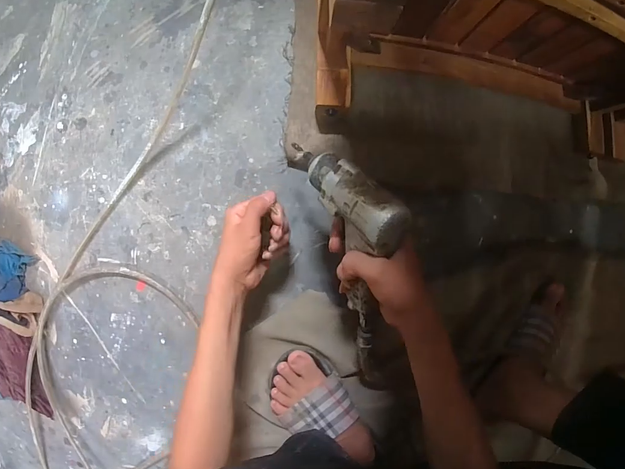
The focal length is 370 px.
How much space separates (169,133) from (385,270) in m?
0.36

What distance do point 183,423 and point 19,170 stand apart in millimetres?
510

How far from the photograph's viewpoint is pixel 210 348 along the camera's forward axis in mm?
383

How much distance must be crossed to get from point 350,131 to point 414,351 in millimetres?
306

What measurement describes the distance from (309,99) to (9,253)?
565mm

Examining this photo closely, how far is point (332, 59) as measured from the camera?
17.85 inches

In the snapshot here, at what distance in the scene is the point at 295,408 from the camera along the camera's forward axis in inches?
18.72

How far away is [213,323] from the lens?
15.36 inches

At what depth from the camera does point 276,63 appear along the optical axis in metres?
0.49

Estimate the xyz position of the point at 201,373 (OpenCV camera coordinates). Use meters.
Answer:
(-0.119, 0.153, 0.370)

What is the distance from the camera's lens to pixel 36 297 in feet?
1.61

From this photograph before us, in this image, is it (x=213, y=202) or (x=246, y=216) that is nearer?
(x=246, y=216)

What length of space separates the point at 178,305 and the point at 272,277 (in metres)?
0.15

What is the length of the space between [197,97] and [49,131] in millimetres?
268

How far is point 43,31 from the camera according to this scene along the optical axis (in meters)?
0.46

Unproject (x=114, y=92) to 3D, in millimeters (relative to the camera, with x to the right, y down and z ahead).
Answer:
(-301, -227, 482)

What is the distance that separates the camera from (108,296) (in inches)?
19.91

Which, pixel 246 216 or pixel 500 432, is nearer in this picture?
pixel 246 216

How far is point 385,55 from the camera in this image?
469mm

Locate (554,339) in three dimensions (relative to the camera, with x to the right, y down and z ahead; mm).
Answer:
(389, 158, 475)
